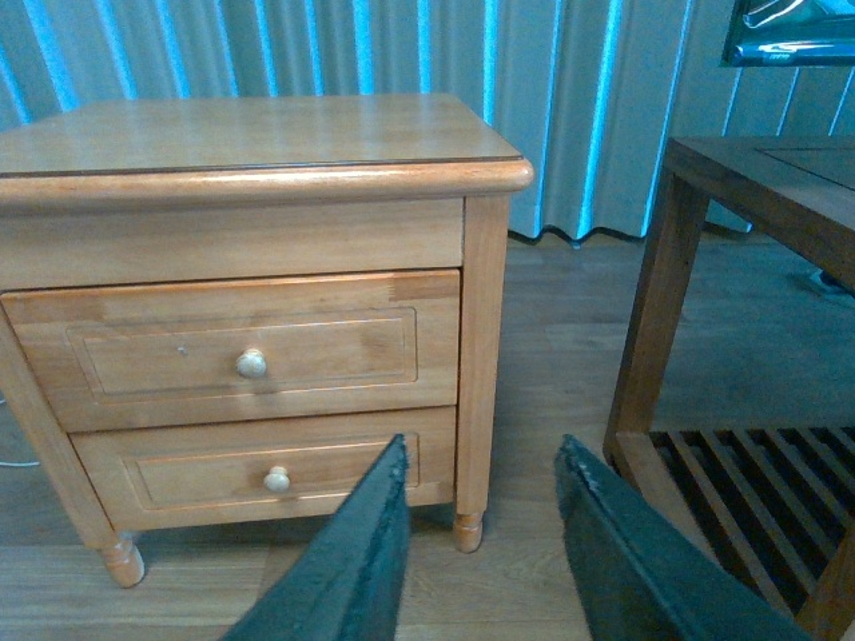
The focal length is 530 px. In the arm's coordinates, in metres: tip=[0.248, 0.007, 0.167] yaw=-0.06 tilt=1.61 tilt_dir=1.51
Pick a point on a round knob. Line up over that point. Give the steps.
Round knob: at (250, 363)
Spot straight below the gripper: below the picture
Error right in the picture ~ -0.166 m
Error up in the picture ~ 0.311 m
Picture right, in the arm's axes = (cos(yaw), sin(yaw)) = (cos(-0.06), sin(-0.06)) = (0.998, -0.060)
Picture up, in the arm's axes = (-sin(yaw), cos(yaw)) = (0.060, 0.998)
Move = error right * picture right + error up * picture up = -0.166 * (0.998, -0.060) + 0.311 * (0.060, 0.998) = (-0.147, 0.320) m
Target = tip + move = (0.248, 0.007) + (-0.147, 0.320) = (0.101, 0.327) m
Length of the move = sqrt((-0.147)**2 + 0.320**2) = 0.352 m
Lined up before moving (within 0.02 m)? 0.352 >= 0.02, so no
